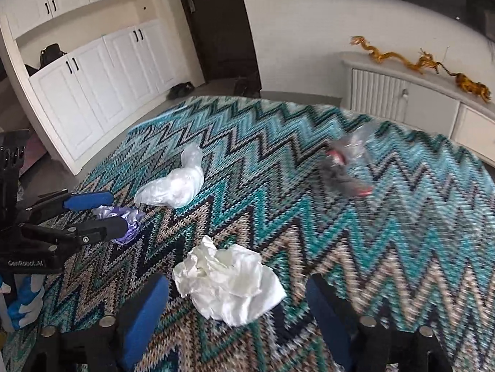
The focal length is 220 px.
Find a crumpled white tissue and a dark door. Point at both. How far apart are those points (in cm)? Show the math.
Crumpled white tissue: pixel (229, 285), depth ~ 13.4 cm
Dark door: pixel (219, 26), depth ~ 158.5 cm
Offset in the image plane ~ 192.9 cm
Depth offset = 158.5 - 13.4 = 145.1 cm
Distance = sqrt(offset in the image plane**2 + depth offset**2) = sqrt(192.9**2 + 145.1**2) = 241.4 cm
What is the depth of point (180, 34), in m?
1.700
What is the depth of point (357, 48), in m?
0.816
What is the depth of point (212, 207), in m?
0.212
